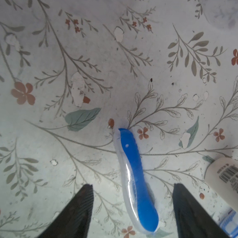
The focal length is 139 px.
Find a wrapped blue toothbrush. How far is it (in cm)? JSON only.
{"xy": [136, 176], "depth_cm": 13.1}
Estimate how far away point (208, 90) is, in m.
0.14
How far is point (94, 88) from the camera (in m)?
0.12
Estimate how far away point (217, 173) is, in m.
0.14
